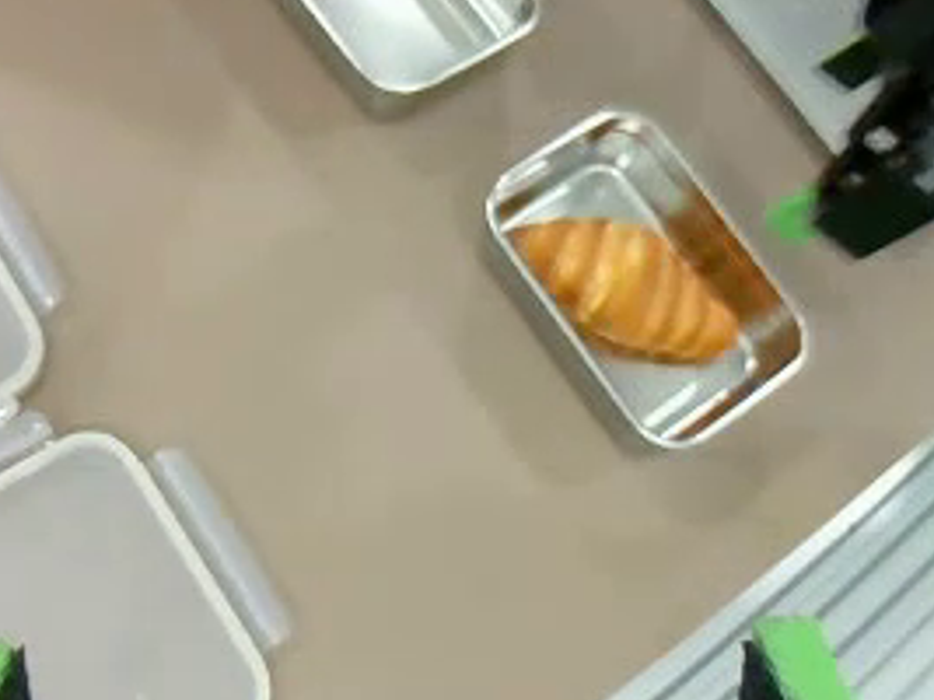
Is the breadth of the croissant seen at (x=617, y=278) smaller than 50 millimetres? True or false? False
Guess the length of the croissant seen at (x=617, y=278). Roughly is fine. About 114 millimetres
Can you estimate how long the container seen at (x=617, y=169) is? Roughly is fine. About 192 millimetres
